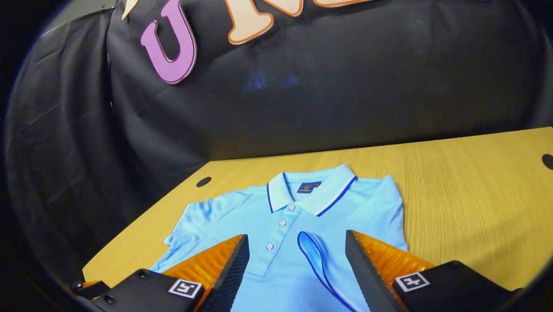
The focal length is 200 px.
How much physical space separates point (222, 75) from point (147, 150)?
1.899ft

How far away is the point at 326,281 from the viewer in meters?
0.16

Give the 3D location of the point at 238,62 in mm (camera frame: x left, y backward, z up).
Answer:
(95, -407, 246)

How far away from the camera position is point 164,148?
71.8cm

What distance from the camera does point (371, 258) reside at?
0.09 meters

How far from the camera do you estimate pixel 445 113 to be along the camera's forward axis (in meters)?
0.28

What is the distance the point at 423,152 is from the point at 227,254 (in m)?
0.38

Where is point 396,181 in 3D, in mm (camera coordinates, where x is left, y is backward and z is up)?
(-196, -278, -50)

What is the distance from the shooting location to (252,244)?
270mm

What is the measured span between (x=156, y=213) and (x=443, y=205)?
65.5cm

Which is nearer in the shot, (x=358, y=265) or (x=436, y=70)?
(x=358, y=265)

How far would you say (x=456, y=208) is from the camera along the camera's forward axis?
17.0 cm

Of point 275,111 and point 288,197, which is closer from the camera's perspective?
point 288,197

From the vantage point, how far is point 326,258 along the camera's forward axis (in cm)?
19.7

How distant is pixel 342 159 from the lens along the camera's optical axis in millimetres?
412

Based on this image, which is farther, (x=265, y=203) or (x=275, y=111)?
(x=275, y=111)

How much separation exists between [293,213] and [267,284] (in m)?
0.14
